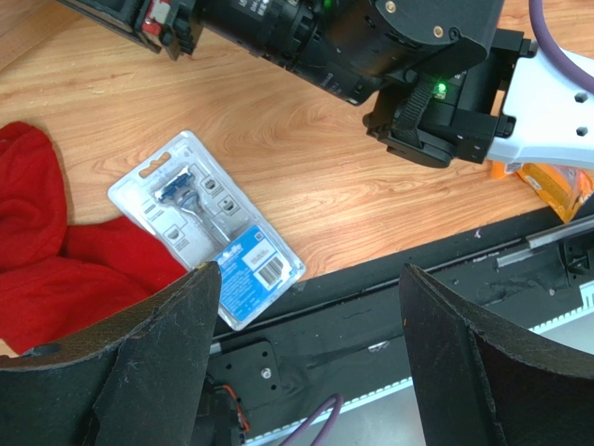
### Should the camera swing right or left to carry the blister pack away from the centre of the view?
right

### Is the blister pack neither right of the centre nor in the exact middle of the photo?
yes

